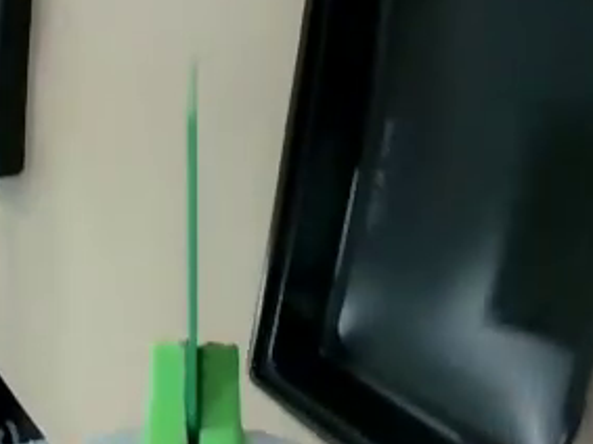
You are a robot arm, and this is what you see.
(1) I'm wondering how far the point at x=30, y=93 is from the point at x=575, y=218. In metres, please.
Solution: Estimated: 0.468 metres.
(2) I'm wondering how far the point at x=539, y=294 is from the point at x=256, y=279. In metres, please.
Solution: Estimated: 0.152 metres.
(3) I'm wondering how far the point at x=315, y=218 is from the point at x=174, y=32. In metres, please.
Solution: Estimated: 0.165 metres.
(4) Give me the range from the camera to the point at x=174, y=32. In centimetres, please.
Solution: Depth: 39.3 centimetres.
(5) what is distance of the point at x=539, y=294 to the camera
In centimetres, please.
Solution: It's roughly 23.1 centimetres from the lens.
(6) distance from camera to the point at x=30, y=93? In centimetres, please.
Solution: About 56.6 centimetres.
